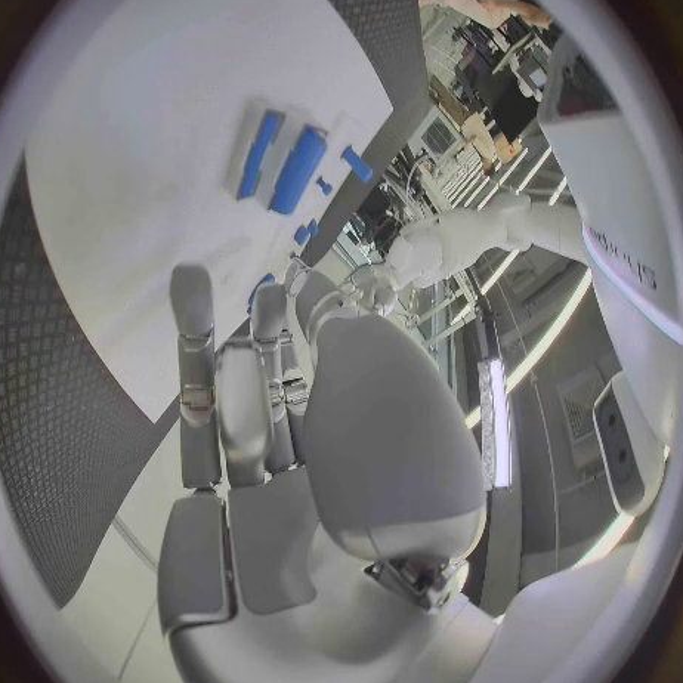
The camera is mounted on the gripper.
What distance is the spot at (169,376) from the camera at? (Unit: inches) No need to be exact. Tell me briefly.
From the viewpoint of this photo, the spot at (169,376) is 8 inches away.
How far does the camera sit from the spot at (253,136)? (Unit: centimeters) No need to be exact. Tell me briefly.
The spot at (253,136) lies at roughly 9 centimeters from the camera.
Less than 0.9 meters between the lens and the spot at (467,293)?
no
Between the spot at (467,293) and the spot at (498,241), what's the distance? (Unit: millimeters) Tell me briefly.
As the crow flies, the spot at (467,293) to the spot at (498,241) is 961 millimeters.
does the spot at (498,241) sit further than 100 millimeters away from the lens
yes
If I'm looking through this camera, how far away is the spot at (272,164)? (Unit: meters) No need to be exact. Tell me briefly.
The depth of the spot at (272,164) is 0.12 meters.
